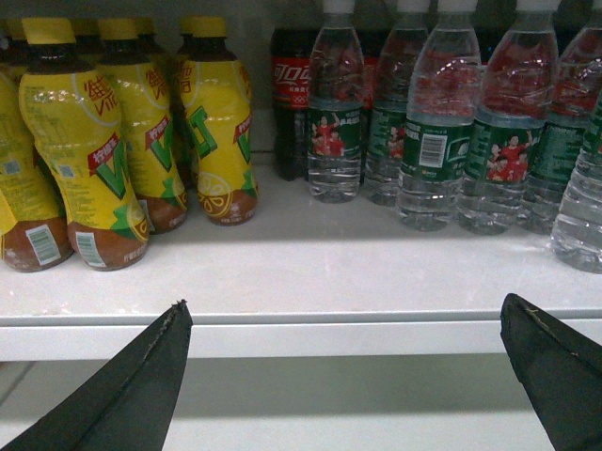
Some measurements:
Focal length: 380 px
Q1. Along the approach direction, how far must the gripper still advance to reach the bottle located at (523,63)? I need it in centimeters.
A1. 27.6

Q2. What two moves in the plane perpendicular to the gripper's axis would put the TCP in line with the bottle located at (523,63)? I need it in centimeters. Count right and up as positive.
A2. +17.7, +3.5

